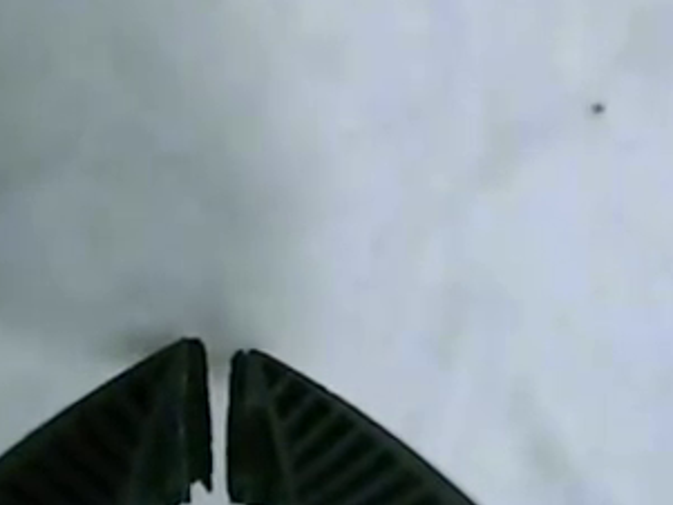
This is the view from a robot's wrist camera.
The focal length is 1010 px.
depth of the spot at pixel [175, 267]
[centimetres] approximately 11.2cm
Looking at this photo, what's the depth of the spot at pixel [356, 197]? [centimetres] approximately 11.3cm
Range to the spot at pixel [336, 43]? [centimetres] approximately 10.4cm
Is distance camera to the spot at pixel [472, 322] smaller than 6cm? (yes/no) no
